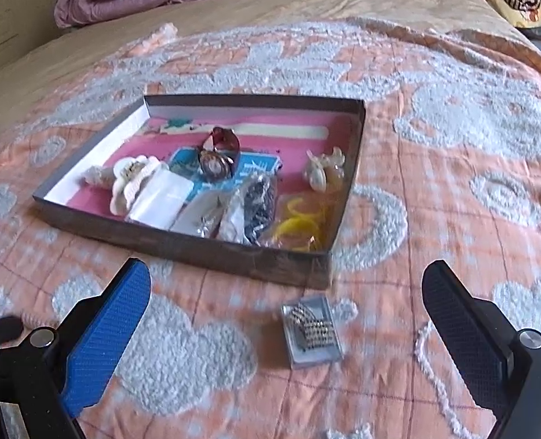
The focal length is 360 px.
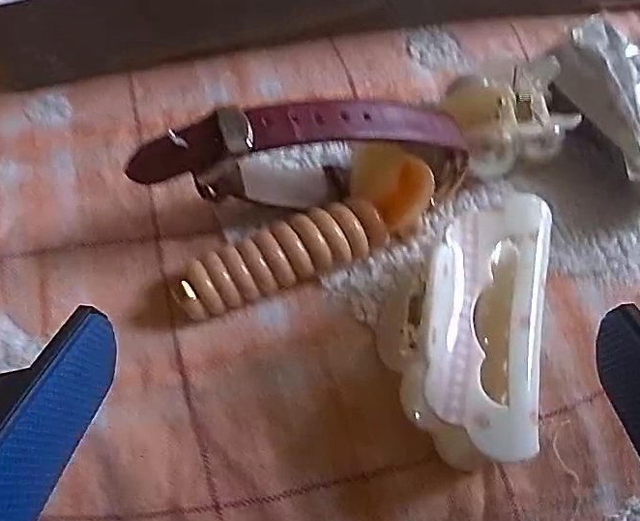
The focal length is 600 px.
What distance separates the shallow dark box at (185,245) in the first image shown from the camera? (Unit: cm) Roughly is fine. 26 centimeters
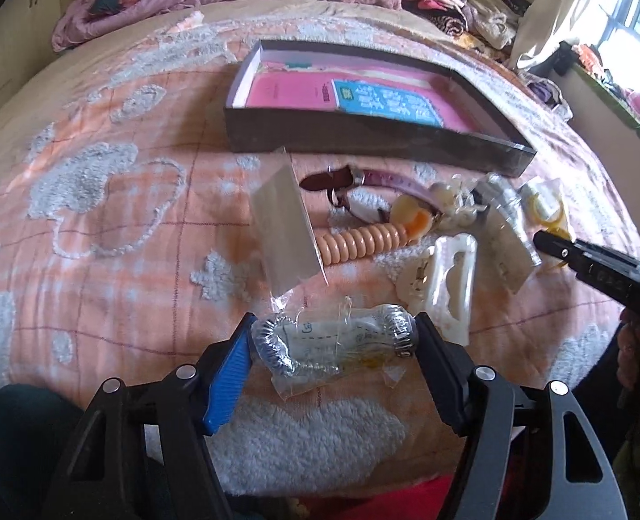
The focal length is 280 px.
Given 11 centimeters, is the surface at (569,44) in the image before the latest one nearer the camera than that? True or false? False
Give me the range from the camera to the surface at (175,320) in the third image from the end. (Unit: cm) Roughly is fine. 25 centimeters
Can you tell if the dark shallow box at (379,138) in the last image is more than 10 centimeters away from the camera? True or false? True
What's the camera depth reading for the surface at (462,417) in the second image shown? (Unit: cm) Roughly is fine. 14 centimeters
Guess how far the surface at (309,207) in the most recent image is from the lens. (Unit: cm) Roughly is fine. 18 centimeters
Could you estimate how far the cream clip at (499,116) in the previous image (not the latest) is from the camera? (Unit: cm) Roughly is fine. 18 centimeters
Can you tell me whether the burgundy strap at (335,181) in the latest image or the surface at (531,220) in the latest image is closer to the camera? The burgundy strap at (335,181) in the latest image
